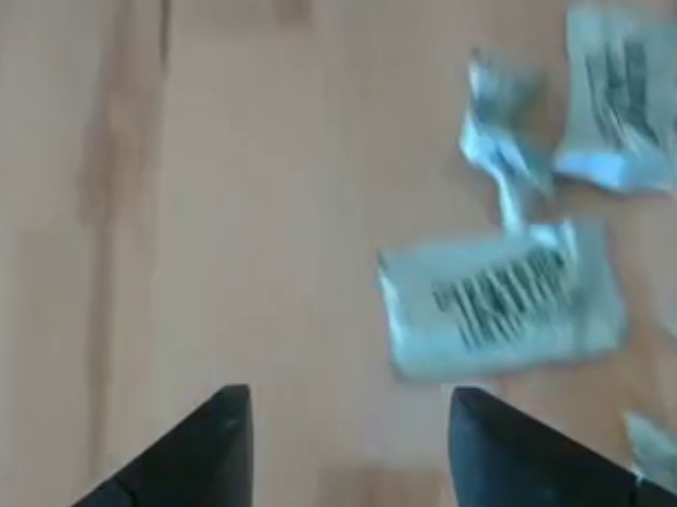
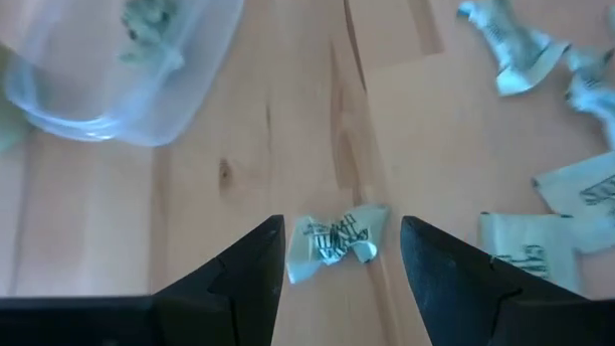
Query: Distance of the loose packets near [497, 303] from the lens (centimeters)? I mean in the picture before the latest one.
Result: approx. 18.4 centimetres
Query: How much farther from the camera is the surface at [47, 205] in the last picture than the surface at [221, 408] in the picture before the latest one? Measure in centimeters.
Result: 11.1 centimetres
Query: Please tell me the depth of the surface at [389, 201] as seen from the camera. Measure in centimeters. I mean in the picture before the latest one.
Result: approx. 19.7 centimetres
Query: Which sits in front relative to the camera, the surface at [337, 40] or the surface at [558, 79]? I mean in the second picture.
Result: the surface at [558, 79]
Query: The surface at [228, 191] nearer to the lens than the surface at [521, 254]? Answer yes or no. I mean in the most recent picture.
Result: no
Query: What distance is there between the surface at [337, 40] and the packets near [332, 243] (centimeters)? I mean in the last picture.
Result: approx. 11.6 centimetres
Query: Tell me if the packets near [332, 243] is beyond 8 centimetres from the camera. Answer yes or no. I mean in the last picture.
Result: yes
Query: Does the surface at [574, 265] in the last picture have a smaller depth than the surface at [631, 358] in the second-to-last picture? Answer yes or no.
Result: yes
